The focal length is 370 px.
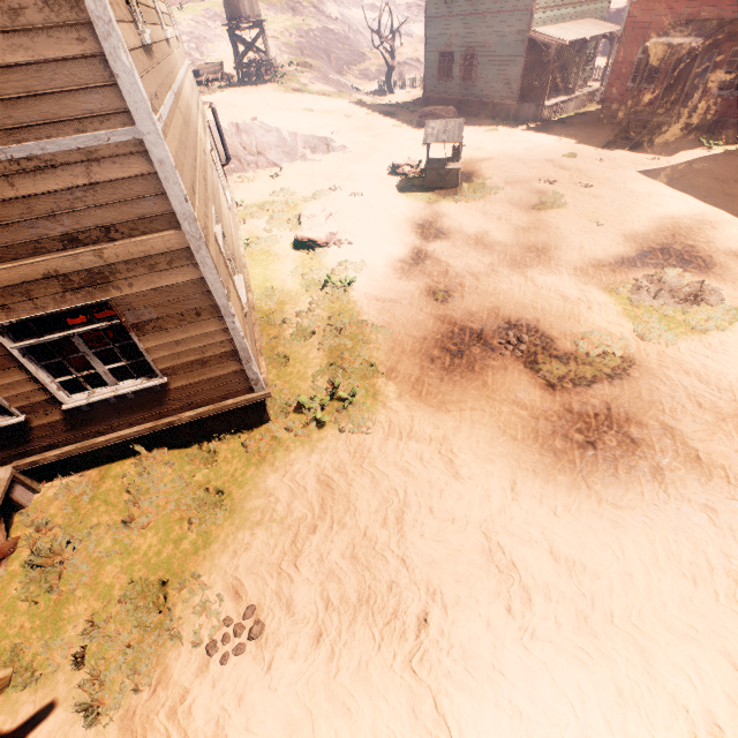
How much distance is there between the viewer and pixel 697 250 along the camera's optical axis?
34.3ft

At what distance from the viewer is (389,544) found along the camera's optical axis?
550 centimetres

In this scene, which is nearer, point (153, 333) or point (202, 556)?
point (153, 333)

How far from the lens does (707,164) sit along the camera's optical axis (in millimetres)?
14648

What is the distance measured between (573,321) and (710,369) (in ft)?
8.82

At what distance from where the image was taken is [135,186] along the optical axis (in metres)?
4.07

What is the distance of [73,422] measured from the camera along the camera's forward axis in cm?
578

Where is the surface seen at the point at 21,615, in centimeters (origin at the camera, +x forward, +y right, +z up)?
(500, -471, -334)

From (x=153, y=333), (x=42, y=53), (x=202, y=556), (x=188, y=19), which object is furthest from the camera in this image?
(x=188, y=19)

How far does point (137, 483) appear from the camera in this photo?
6.28 m

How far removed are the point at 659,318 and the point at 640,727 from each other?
7.73m

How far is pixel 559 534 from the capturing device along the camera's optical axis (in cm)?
540

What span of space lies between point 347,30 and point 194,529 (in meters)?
56.0

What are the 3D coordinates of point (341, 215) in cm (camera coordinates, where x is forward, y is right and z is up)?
(1461, -107, 609)

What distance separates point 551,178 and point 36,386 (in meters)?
17.8

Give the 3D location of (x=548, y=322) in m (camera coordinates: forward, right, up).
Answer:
(8.89, 4.32, 1.13)

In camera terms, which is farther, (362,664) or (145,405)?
(145,405)

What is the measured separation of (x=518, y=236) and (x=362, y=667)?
12.0 meters

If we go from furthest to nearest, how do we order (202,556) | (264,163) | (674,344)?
(264,163) > (674,344) > (202,556)

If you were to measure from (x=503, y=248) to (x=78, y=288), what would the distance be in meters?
10.9

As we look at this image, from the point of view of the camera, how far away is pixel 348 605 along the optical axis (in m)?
4.98

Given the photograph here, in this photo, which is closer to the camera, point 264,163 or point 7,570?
point 7,570

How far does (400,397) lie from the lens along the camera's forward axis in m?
7.57
